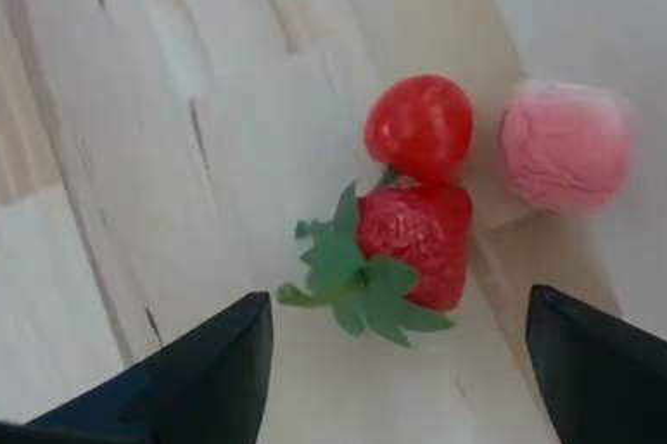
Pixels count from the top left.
Vertically in the frame, which direction is the small round red fruit @ <417, 125> from the leafy-topped strawberry @ <412, 246>: down or up?
Up
Is the small round red fruit @ <417, 125> too wide for fingers limited to a 1.1 centimeters opening? (yes/no)
Yes
